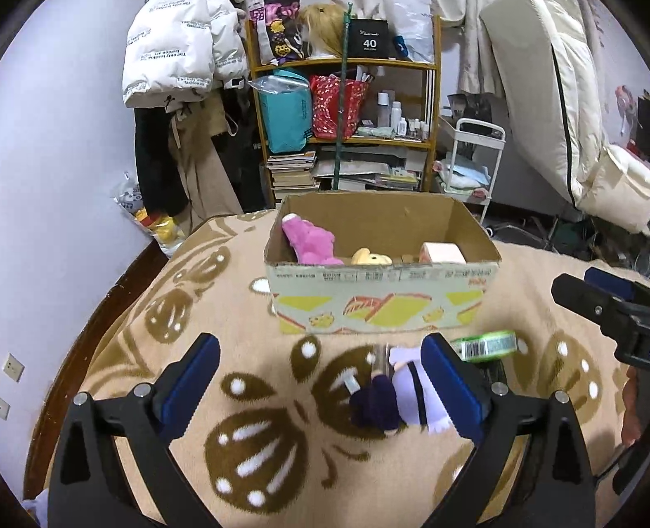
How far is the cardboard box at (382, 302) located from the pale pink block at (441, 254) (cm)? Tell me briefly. Straight line: 12.2 cm.
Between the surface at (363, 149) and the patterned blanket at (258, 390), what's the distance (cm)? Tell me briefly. Somewhere around 95.7 cm.
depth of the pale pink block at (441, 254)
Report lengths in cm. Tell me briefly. Around 30.8 cm.
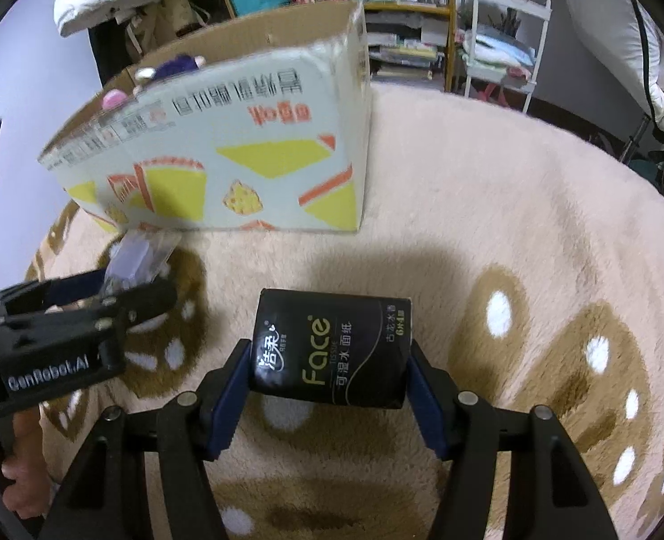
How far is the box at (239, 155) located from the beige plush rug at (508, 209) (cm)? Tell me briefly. Straight line: 17.0 cm.
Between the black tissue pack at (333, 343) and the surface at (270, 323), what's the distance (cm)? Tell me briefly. Somewhere around 2.7 cm.
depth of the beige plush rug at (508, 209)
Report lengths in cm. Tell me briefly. Around 15.9 cm.
